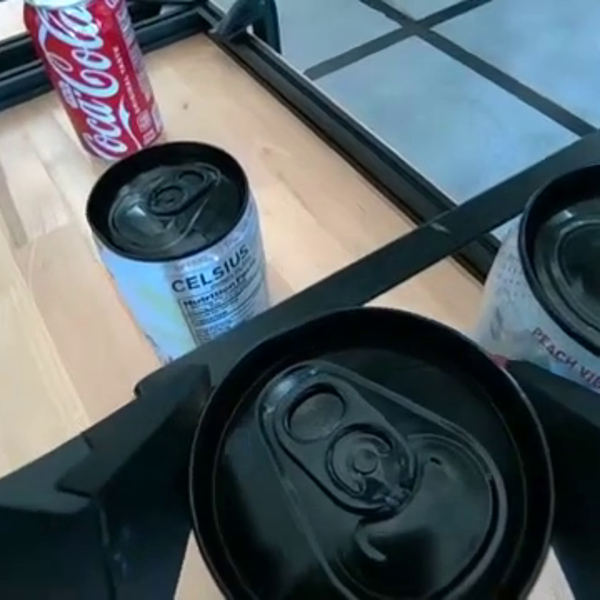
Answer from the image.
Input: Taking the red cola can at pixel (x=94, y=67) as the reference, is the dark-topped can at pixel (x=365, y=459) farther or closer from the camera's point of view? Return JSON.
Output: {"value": "closer"}
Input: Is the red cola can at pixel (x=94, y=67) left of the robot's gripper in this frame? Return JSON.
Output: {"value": true}
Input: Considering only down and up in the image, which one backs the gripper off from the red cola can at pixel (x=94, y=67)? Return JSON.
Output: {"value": "down"}
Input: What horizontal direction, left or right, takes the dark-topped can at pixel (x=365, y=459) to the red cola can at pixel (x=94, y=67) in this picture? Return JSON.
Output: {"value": "left"}
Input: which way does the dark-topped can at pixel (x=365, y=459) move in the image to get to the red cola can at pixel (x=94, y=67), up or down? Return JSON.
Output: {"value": "up"}
